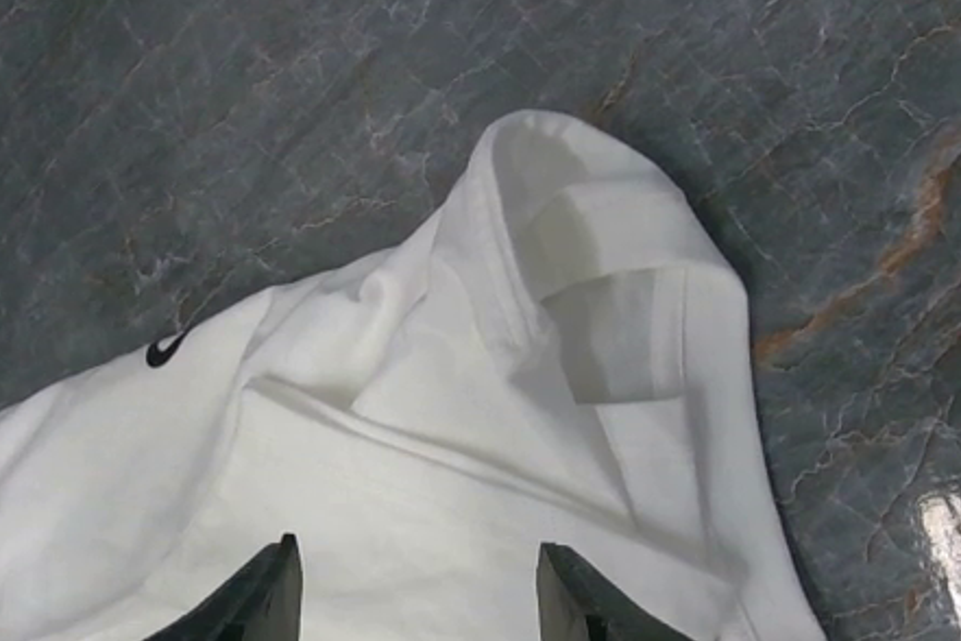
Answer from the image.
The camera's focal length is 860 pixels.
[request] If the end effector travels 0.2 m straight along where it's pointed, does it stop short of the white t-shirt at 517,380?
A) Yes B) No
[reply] B
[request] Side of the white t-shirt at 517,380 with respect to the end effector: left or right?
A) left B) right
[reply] B
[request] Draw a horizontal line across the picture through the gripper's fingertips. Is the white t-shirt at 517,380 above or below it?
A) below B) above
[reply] B
